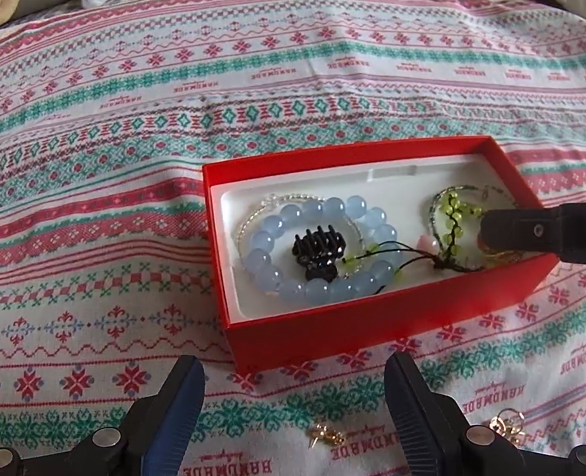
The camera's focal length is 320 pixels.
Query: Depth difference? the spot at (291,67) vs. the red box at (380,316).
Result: 17.2 cm
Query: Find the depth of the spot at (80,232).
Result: 21.6 cm
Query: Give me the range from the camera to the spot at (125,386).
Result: 15.8 cm
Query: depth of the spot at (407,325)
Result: 17.9 cm
